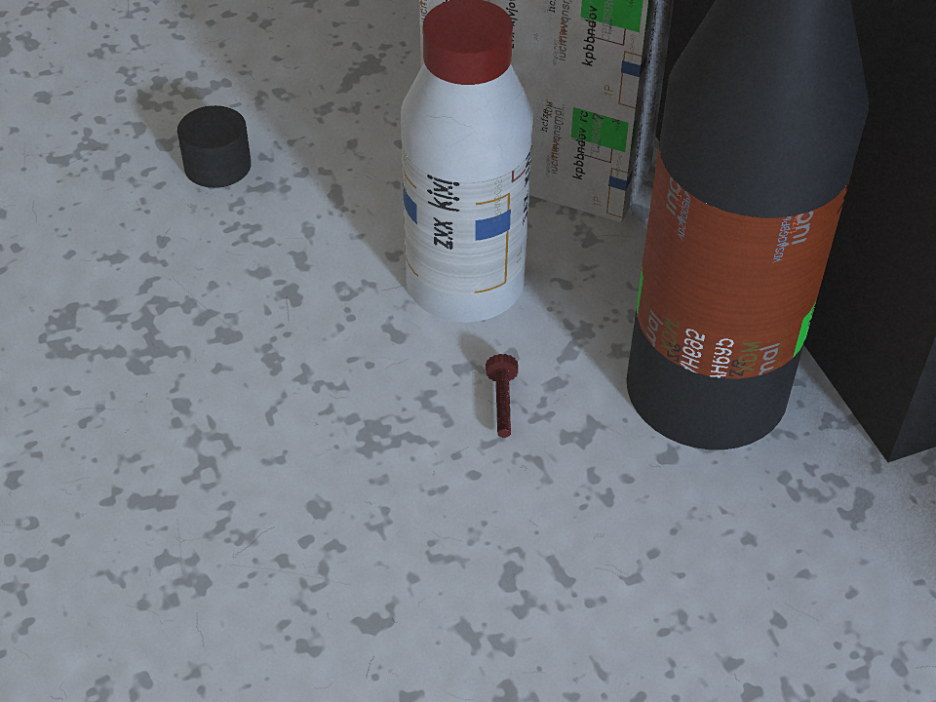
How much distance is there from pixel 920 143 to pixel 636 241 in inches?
6.39

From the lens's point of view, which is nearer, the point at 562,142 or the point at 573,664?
the point at 573,664

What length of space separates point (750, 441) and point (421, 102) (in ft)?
0.55

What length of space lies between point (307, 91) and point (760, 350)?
0.27 m

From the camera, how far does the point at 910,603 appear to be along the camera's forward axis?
1.586 ft

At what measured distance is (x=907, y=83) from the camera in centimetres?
44.6

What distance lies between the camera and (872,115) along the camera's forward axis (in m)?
0.47

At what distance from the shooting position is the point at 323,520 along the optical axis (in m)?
0.50

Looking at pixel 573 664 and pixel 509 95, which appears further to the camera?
pixel 509 95

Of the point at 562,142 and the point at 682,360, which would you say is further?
the point at 562,142

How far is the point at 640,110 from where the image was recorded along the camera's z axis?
0.56m

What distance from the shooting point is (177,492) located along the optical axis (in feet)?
1.67

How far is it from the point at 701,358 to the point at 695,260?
43 millimetres

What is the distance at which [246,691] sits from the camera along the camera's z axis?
1.510 feet

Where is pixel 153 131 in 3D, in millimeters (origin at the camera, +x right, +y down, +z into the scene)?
(-137, -95, 635)

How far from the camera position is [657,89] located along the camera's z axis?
22.93 inches

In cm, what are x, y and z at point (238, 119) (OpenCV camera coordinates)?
(-9.5, -9.6, 60.7)
